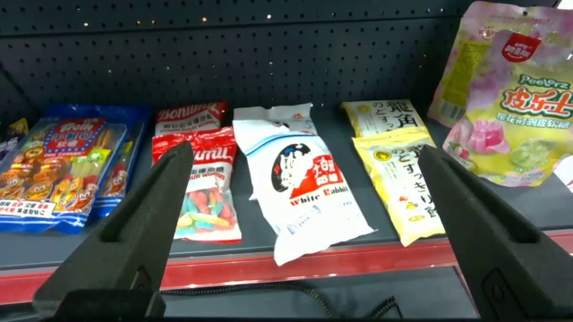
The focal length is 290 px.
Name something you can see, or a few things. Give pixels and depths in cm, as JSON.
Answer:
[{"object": "gummy bag", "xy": [198, 179], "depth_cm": 39.0}, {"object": "green pouch", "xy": [510, 89], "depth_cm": 37.2}]

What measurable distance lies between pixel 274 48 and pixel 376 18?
0.160m

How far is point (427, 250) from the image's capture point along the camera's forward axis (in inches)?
14.69

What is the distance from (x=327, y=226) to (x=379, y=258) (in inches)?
3.45

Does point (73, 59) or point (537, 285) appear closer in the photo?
point (537, 285)

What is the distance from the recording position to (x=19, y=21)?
39.9cm

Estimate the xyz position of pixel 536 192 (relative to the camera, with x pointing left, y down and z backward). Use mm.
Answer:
(-369, 41, -432)

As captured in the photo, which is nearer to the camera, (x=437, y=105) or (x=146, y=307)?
(x=146, y=307)

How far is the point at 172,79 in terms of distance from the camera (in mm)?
477

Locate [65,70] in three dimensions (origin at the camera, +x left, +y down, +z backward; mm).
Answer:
(341, -147, -450)

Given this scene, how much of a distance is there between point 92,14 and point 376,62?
427mm

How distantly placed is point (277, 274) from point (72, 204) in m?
0.272

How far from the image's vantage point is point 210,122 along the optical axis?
1.546 ft

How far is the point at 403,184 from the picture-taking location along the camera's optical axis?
1.322 ft

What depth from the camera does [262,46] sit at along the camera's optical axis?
45.5 centimetres

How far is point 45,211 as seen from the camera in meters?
0.361

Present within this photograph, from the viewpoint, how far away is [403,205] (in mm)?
385
